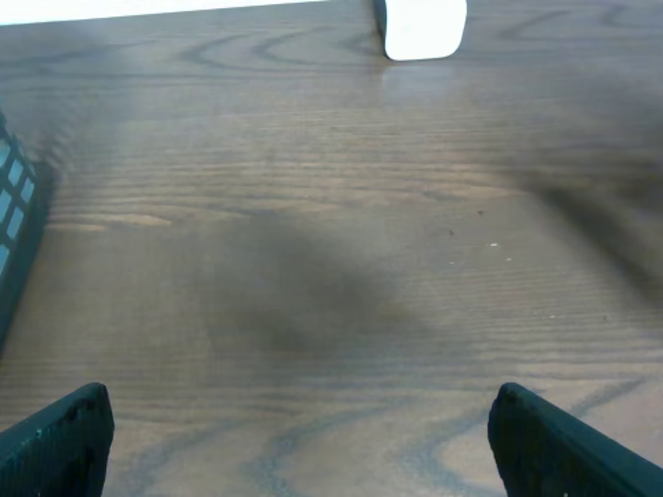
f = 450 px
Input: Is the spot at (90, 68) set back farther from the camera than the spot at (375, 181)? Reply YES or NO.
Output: YES.
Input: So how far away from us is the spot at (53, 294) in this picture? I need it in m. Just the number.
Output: 0.369
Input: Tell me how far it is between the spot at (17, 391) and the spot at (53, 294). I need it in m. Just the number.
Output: 0.082
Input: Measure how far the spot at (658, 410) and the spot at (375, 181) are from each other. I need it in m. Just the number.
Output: 0.287
